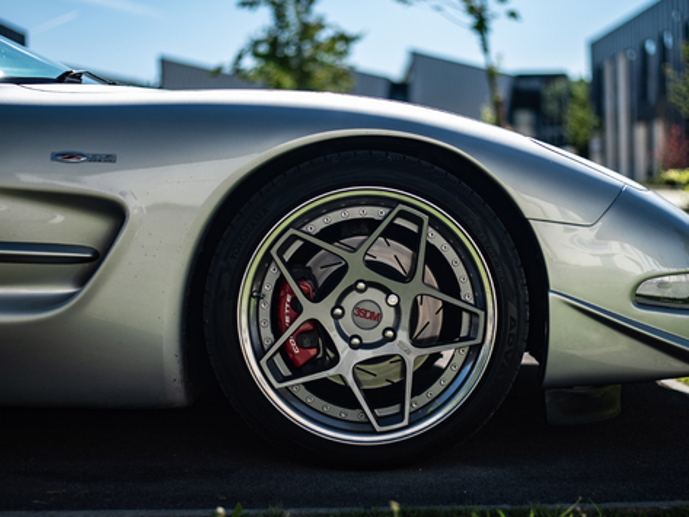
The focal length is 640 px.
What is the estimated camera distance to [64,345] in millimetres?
1666

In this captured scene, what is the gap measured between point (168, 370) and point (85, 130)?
654 millimetres

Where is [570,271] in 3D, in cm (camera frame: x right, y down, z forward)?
(59, 3, 164)

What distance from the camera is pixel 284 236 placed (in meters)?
1.70

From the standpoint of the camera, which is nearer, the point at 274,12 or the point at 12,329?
the point at 12,329

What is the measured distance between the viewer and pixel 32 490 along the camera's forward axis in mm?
1656

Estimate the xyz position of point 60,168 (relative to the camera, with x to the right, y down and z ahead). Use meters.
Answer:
(-0.71, -0.23, 1.66)

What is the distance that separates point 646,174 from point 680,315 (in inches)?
1556

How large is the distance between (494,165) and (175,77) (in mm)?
36293

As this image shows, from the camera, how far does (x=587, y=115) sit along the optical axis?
39.7 m

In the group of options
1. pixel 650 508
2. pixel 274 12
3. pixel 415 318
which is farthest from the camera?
pixel 274 12

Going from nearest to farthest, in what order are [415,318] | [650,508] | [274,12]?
[650,508] → [415,318] → [274,12]

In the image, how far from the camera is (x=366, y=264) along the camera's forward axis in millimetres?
1754

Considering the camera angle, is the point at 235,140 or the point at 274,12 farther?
the point at 274,12

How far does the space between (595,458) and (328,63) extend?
1904cm

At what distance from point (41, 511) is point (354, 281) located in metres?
0.90

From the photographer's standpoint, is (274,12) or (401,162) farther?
(274,12)

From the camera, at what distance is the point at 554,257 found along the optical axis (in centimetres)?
165

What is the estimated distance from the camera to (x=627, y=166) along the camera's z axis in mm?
39507

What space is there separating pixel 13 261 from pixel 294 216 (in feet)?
2.32

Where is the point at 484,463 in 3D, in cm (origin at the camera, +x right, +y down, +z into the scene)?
(39, 57, 178)

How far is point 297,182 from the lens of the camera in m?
1.69

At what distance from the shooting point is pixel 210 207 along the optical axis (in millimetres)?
1670
